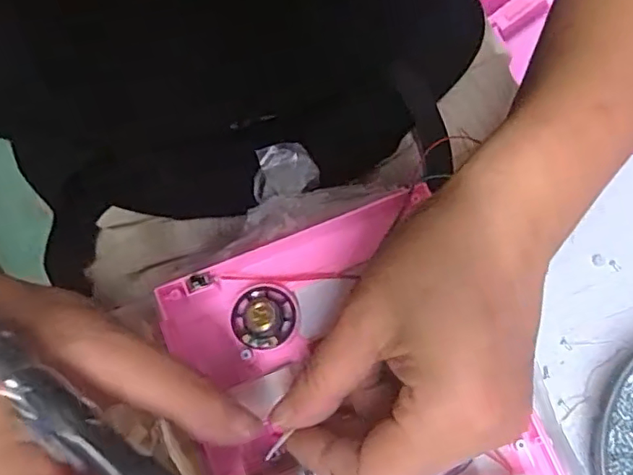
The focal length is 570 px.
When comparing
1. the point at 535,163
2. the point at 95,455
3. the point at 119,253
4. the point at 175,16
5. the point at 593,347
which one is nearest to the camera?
the point at 95,455

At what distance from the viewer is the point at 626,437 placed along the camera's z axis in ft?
0.801

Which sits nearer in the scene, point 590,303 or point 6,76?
point 590,303

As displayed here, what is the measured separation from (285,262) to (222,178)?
0.699ft

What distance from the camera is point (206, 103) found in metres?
0.459

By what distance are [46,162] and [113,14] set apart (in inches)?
4.44

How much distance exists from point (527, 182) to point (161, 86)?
1.082 feet

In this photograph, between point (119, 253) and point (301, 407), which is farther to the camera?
point (119, 253)

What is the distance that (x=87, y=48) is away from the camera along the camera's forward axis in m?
0.435

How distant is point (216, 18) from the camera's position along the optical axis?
444 mm

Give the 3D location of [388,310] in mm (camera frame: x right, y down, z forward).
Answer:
(24, 25, 186)

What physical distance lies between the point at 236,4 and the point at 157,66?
0.073m

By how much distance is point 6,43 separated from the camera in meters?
0.418

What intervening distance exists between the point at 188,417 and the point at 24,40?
328 mm

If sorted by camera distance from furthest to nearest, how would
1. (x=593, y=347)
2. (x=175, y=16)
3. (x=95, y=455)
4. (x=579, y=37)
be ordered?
(x=175, y=16) > (x=593, y=347) > (x=579, y=37) > (x=95, y=455)

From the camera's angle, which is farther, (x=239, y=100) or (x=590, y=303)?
(x=239, y=100)

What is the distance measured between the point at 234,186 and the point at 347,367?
0.294m

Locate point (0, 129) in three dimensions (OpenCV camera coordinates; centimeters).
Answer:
(-20.2, -6.8, 41.8)

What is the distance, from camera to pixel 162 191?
0.460 m

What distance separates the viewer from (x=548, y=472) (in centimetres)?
22.1

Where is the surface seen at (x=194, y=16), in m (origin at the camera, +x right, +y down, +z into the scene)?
(-0.083, -0.157, 0.444)

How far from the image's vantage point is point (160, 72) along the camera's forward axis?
451mm

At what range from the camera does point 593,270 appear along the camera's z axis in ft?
0.945
